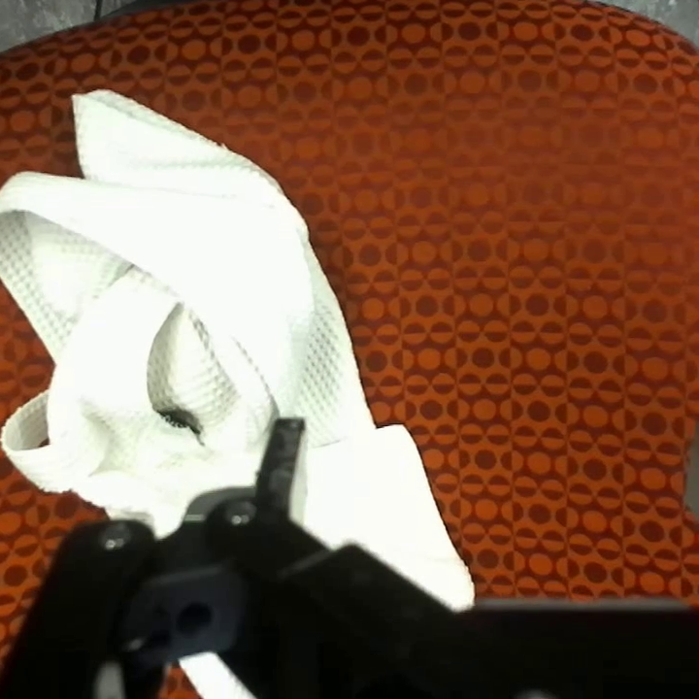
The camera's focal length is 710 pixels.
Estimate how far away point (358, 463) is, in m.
0.40
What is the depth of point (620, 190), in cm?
37.3
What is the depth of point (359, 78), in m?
0.39
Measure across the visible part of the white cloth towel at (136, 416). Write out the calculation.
Real size ≈ 17.4 cm
Opposite edges: (24, 473), (341, 315)
Size in pixels = √((341 − 24)² + (473 − 315)²) = 354 px
